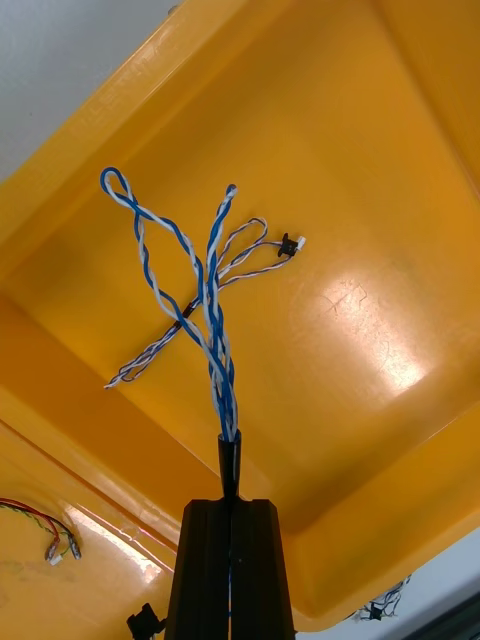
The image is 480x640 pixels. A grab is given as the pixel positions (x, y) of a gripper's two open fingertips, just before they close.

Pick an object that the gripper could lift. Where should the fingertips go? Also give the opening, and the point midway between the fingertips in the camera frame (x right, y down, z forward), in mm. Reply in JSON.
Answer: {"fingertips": [[199, 273], [236, 289]], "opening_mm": 20, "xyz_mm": [-7, -19, 193]}

